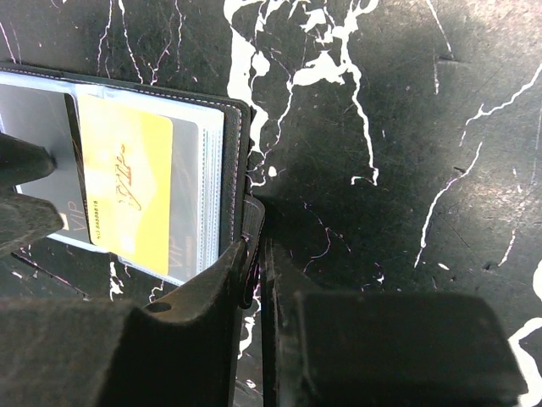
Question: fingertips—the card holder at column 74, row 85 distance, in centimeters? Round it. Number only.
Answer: 12

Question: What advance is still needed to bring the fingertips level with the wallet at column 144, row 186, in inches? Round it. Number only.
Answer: 1

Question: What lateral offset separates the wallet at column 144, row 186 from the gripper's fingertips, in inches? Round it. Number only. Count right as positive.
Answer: -2

